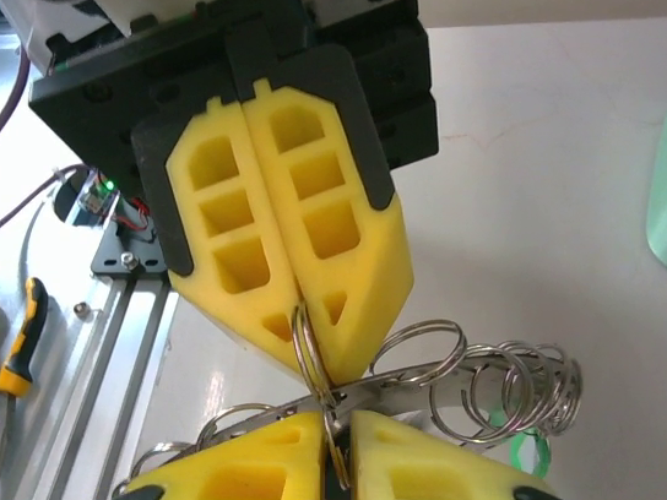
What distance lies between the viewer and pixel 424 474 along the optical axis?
70mm

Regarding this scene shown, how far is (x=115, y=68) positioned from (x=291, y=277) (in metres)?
0.07

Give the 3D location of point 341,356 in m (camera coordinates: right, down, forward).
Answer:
(0.002, 0.021, 0.094)

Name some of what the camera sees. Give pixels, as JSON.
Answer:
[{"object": "green tag", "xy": [532, 452]}]

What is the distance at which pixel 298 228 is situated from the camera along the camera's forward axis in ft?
0.32

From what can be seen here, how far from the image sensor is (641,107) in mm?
455

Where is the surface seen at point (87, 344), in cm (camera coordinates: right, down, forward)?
(-18.0, 7.0, 34.7)

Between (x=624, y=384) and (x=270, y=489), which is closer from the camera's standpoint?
(x=270, y=489)

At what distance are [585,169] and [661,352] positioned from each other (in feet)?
0.56

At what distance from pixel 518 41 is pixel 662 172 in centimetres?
24.3

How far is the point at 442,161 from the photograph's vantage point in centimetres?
43.4

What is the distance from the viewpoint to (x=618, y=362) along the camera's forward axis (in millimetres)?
309

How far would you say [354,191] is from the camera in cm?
9.9

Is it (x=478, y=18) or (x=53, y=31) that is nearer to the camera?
(x=53, y=31)

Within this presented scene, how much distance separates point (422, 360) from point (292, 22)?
25.3cm

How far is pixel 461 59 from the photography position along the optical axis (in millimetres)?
525

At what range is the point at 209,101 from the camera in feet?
0.36

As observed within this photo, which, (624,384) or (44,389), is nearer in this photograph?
(624,384)
